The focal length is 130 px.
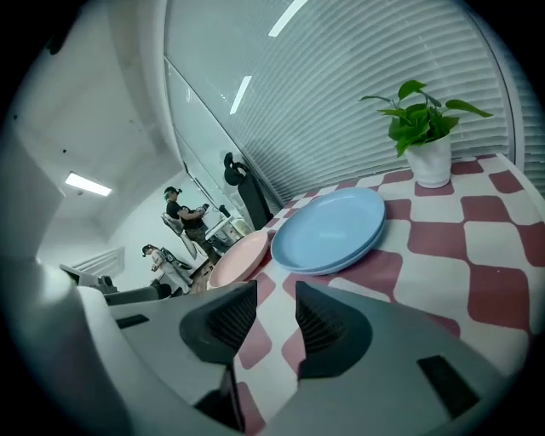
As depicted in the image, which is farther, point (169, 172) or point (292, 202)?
point (169, 172)

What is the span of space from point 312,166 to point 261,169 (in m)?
0.374

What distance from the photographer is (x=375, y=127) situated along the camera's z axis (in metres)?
0.269

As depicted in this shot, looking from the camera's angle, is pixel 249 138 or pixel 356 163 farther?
pixel 249 138

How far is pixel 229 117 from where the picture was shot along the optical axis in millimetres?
628

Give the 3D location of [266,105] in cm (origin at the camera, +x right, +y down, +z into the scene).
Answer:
(-3.0, -48.3, 44.5)

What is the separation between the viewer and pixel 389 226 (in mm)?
180

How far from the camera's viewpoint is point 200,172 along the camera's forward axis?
1.882 m

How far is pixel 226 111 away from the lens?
1.978 feet

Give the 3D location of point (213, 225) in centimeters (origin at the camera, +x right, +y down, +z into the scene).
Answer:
(-97.4, 11.4, 195.0)

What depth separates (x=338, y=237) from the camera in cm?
24.1

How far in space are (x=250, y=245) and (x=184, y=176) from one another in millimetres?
3629

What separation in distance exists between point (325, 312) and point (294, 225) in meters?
0.295

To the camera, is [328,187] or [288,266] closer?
[288,266]

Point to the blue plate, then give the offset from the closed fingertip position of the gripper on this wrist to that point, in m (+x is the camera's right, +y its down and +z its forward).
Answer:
[328,227], offset (0.130, -0.031, 0.173)

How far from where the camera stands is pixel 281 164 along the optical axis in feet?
2.147

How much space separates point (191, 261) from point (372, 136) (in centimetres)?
411.1

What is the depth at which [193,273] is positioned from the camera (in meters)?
2.934
